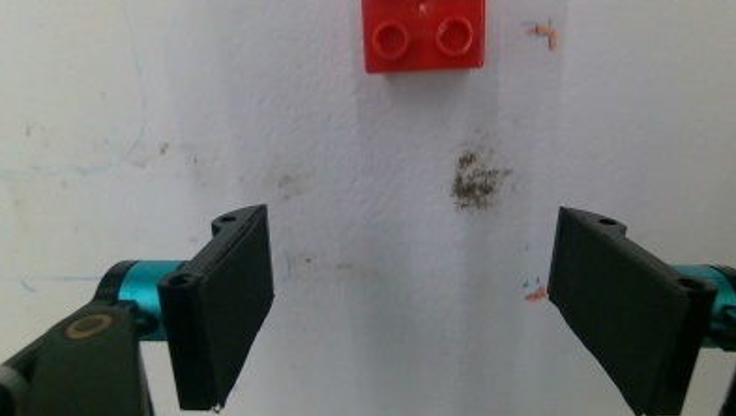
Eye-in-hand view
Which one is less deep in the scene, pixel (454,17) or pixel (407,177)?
Pixel (454,17)
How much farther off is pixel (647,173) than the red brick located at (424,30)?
Approx. 1.6 inches
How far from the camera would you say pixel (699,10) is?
Approx. 5.0 inches
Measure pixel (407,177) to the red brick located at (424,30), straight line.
Approx. 2.4 inches
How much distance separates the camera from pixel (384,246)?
Approx. 6.5 inches
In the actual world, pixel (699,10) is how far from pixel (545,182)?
Approx. 2.7 inches
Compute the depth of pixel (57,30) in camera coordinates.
Approx. 6.3 inches
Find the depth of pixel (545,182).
Approx. 5.9 inches
